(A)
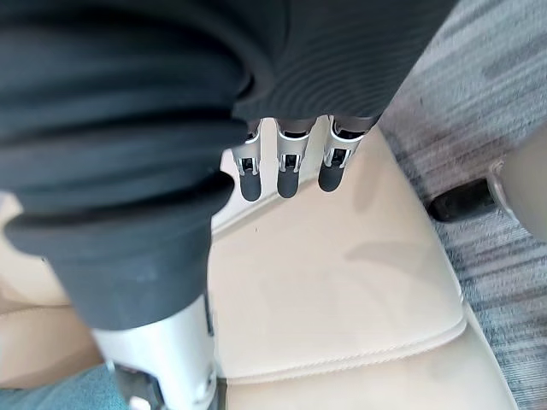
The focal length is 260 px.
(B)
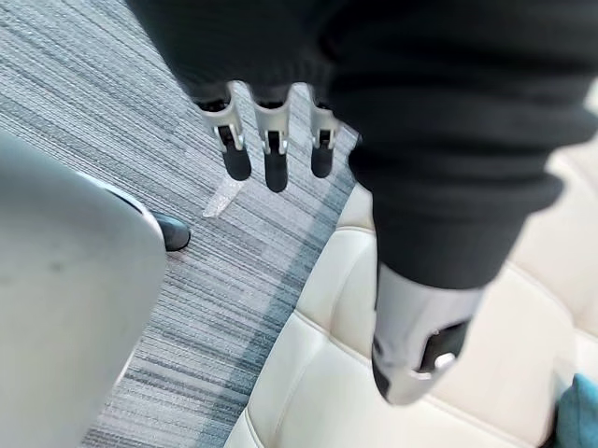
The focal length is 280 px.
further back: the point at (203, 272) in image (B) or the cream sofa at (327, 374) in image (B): the point at (203, 272) in image (B)
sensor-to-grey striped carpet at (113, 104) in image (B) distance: 20.2 in
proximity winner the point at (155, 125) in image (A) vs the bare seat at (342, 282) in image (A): the point at (155, 125) in image (A)
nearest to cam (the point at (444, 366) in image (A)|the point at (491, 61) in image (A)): the point at (444, 366) in image (A)
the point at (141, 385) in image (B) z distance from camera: 20.9 in
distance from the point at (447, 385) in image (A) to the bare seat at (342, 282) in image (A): 4.6 in
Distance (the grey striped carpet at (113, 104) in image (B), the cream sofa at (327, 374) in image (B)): 22.7 in
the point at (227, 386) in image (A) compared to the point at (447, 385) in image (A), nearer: the point at (447, 385) in image (A)
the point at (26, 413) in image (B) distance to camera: 5.8 in
